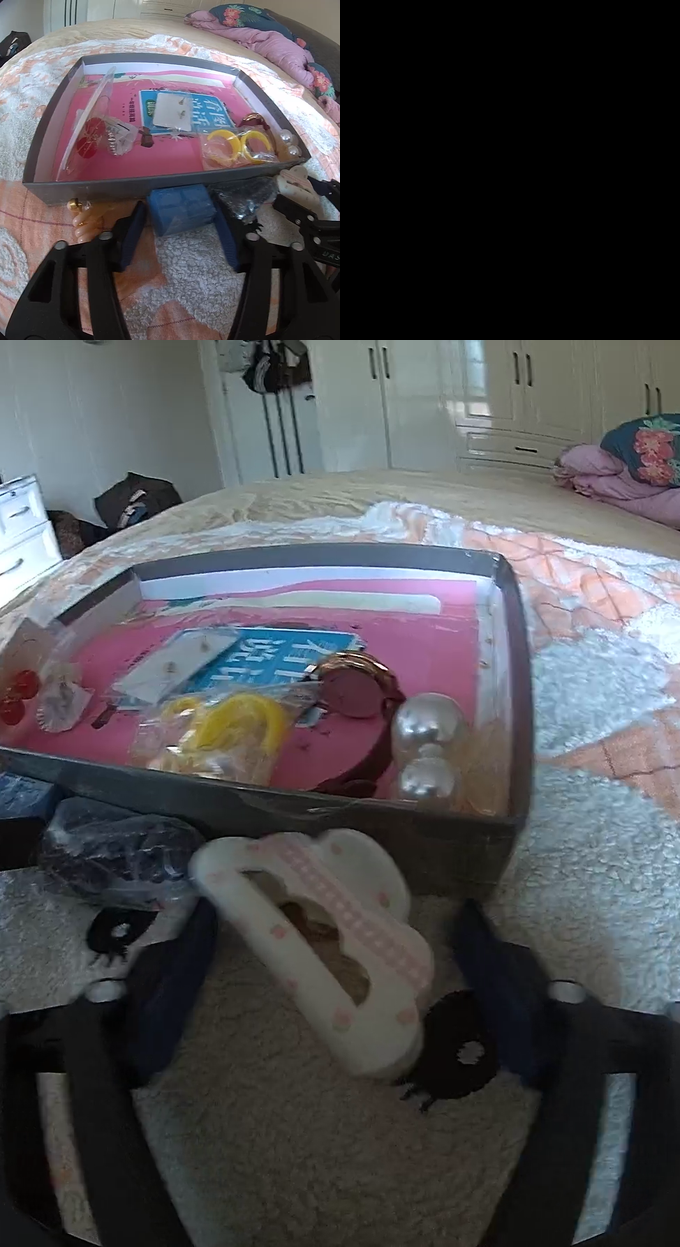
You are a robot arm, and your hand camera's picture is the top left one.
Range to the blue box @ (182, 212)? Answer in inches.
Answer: I'd say 4.0 in.
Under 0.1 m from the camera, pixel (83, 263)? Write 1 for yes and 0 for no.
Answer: 1
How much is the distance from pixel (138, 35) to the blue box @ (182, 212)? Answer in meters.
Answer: About 0.664 m, straight-line.
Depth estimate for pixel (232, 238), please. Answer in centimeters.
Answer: Around 7.5 cm.
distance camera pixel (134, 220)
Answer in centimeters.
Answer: Looks like 9.3 cm.
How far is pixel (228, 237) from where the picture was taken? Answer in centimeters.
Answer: Pixel (228, 237) sits about 8.1 cm away.
